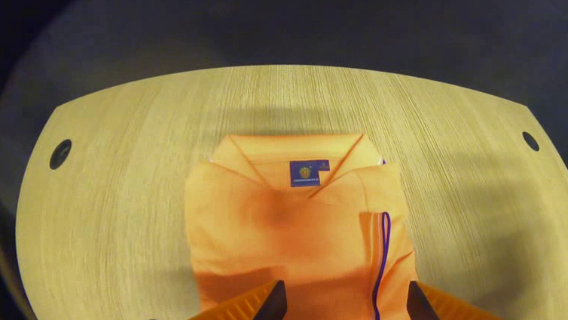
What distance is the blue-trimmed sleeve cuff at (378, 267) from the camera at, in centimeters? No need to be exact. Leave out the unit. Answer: 17
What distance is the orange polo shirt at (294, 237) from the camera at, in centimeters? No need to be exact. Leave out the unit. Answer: 20
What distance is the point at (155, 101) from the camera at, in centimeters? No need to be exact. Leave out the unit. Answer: 34
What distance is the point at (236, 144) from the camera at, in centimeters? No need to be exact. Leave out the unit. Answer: 26
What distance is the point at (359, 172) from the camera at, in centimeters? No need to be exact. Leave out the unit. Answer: 23
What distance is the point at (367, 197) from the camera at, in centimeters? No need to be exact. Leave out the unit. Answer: 22
